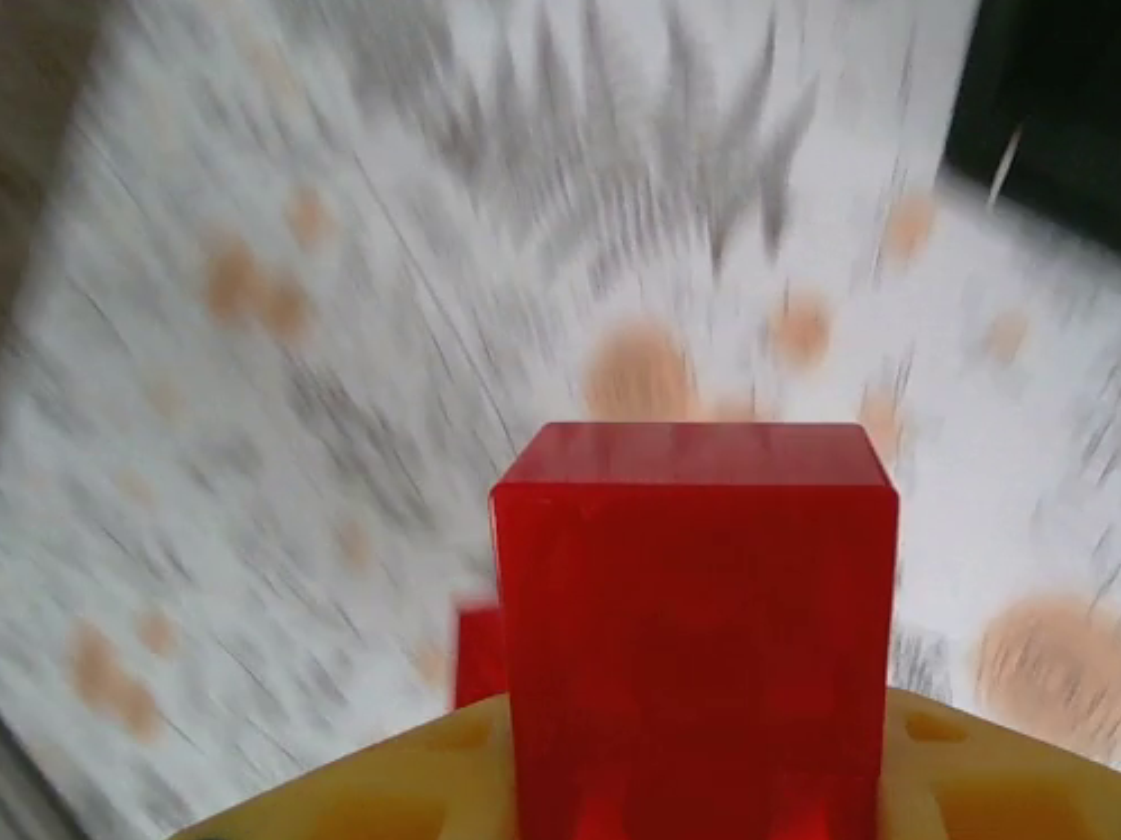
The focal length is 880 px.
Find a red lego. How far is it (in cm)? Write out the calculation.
Position in the image: (699, 571)
Endpoints: (511, 682), (883, 682)
Size in the image = 883 - 511 = 372 px
Real size ~ 2.8 cm
Distance from the camera = focal length * real size / size in the image = 880 * 2.8 / 372 = 6.6 cm
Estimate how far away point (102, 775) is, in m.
0.41
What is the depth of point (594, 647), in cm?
6.7
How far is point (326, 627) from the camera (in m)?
0.35
